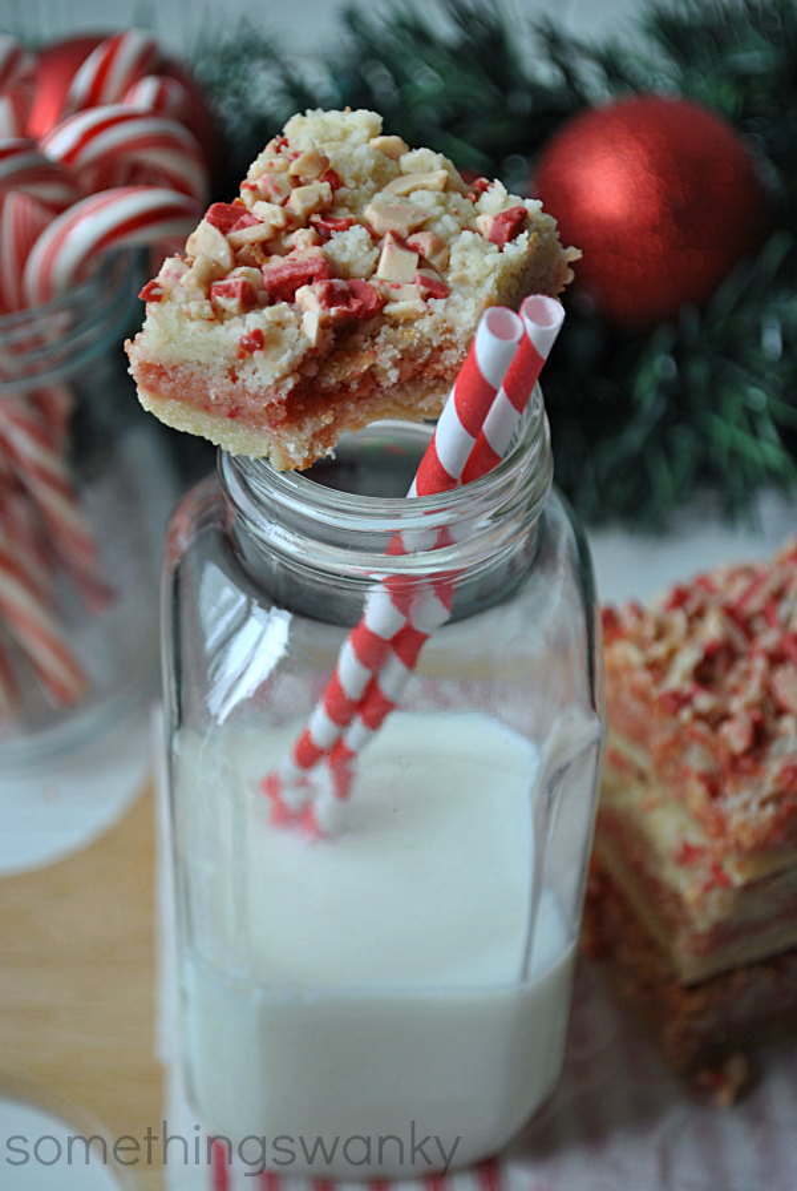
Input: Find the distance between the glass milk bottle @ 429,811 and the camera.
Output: 33.4 centimetres
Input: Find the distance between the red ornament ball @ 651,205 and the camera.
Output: 42.9 centimetres
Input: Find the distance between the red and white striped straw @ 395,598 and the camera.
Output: 30.6 centimetres
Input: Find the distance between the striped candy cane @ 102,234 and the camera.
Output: 40.1 centimetres
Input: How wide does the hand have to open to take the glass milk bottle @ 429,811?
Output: 7.6 centimetres
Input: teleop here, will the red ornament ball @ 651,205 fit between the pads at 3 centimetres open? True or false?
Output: false
